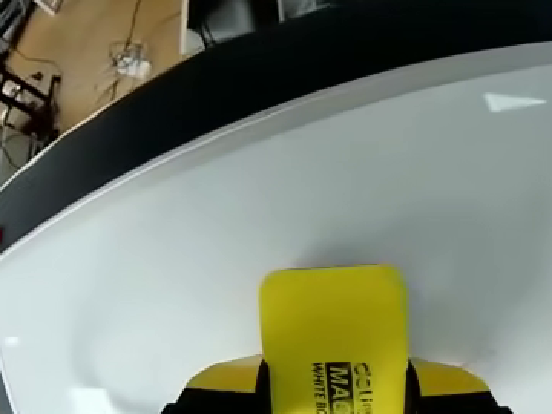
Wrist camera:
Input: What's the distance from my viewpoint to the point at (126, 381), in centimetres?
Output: It's 15.6 cm away.
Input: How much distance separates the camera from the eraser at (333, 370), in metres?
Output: Maybe 0.086 m.
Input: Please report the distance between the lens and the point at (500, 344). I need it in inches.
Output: Its depth is about 4.2 in.
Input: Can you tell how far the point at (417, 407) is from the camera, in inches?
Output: Estimated at 2.6 in.
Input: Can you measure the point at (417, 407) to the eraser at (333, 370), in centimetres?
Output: Best guess: 2.8 cm.
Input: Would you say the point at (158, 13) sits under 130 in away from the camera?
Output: yes
